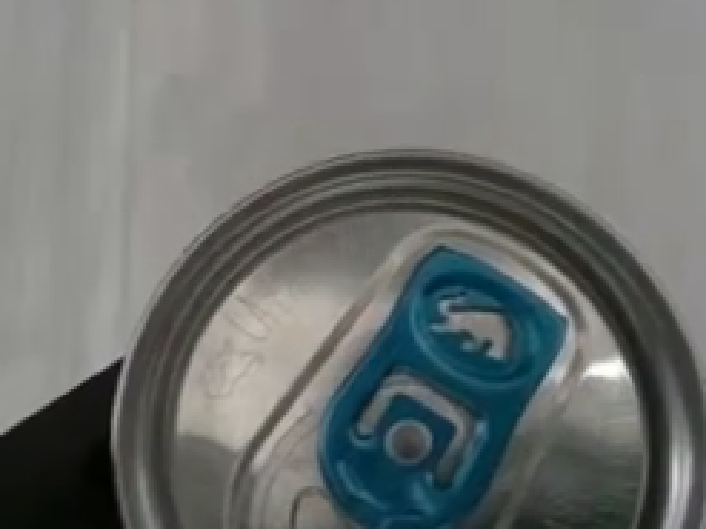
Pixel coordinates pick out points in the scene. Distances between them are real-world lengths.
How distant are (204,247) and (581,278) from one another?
0.115 ft

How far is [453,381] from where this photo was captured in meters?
0.085

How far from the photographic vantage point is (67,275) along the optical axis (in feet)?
0.741

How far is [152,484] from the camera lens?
0.084 meters

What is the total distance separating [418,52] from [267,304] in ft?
0.501

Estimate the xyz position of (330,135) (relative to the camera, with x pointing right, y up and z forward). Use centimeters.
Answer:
(-0.6, 3.2, 22.6)

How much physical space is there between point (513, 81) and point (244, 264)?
15.3cm

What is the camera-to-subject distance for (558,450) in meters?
0.083

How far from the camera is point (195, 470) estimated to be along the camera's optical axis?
0.277ft

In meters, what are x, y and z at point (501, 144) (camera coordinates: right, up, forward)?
(0.035, 0.029, 0.224)

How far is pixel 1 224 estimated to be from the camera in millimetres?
228

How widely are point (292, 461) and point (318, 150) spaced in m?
0.149

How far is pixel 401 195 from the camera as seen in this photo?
8.8cm

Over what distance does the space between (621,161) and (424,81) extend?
50 millimetres

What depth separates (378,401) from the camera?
0.279 ft

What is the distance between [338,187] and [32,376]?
0.160m

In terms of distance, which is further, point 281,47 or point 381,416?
point 281,47

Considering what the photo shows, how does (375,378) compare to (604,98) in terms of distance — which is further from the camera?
(604,98)

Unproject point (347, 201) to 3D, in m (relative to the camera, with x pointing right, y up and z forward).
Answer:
(-0.001, 0.006, 0.089)

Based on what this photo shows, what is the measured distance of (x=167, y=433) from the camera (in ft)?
0.279
